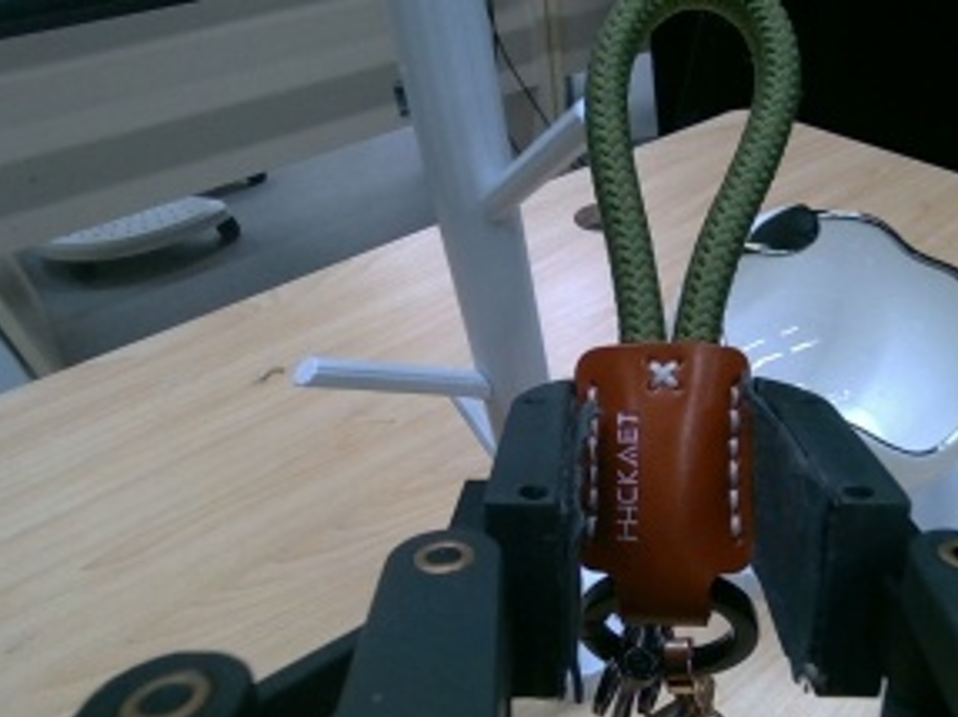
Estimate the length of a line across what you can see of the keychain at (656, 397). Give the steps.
Real size ≈ 2.3 cm
Edges: (578, 394), (745, 401)
Apparent size = √((745 - 578)² + (401 - 394)²) = 167 px
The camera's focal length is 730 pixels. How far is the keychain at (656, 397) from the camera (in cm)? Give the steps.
Distance from the camera = focal length × real size / apparent size = 730 × 2.3 / 167 = 10.1 cm
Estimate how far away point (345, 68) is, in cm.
139.0
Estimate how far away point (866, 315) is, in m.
0.34
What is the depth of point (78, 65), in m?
1.17
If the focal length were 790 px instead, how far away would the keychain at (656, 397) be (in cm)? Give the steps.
Distance from the camera = focal length × real size / apparent size = 790 × 2.3 / 167 = 10.9 cm
